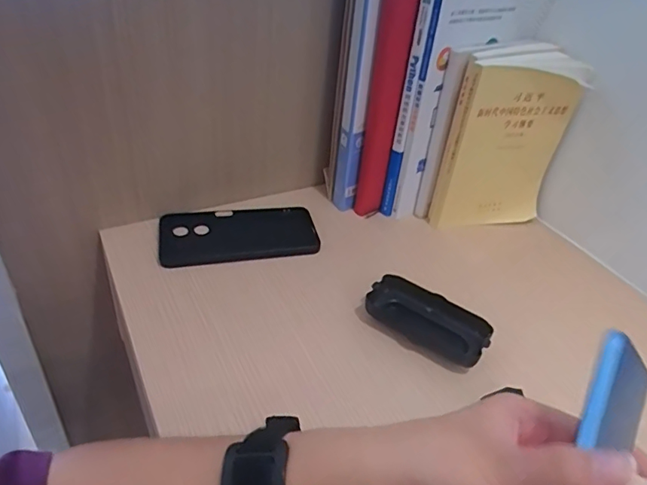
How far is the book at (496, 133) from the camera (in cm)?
55.3
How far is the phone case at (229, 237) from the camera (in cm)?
52.8
